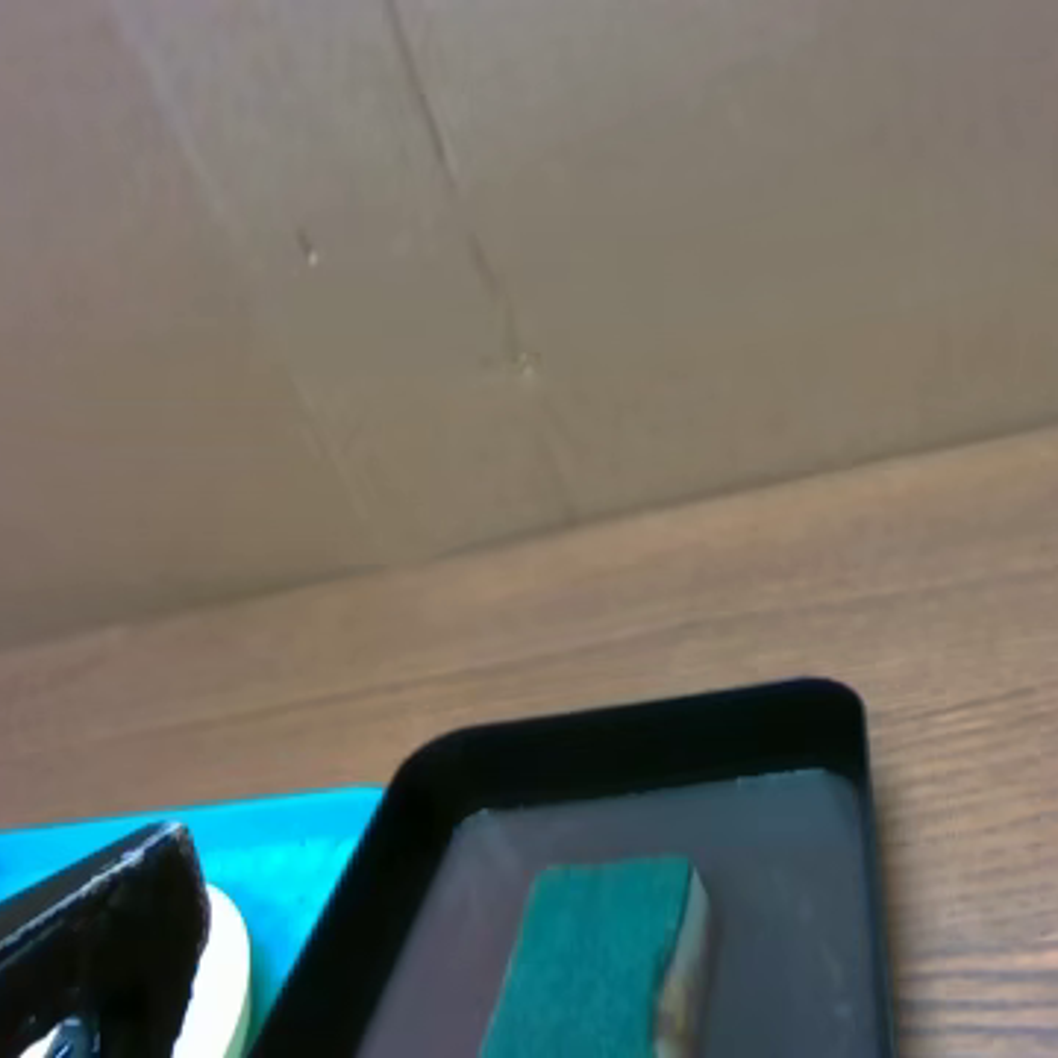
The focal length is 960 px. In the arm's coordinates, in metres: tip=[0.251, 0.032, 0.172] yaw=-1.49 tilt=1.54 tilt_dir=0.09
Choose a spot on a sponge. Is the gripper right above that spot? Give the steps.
Sponge: at (598, 947)
Where the gripper would land: below the picture
Offset right in the picture ≈ -0.063 m
Offset up in the picture ≈ 0.130 m
Picture right, in the arm's axes = (cos(yaw), sin(yaw)) = (cos(-1.49), sin(-1.49)) = (0.081, -0.997)
Picture up, in the arm's axes = (-sin(yaw), cos(yaw)) = (0.997, 0.081)
Move = offset right × picture right + offset up × picture up = -0.063 × (0.081, -0.997) + 0.130 × (0.997, 0.081) = (0.125, 0.073) m
Target = tip + move = (0.251, 0.032) + (0.125, 0.073) = (0.376, 0.105) m
Length of the move = √(0.125² + 0.073²) = 0.145 m
Lined up (within 0.02 m)? 0.145 ≥ 0.02, so no
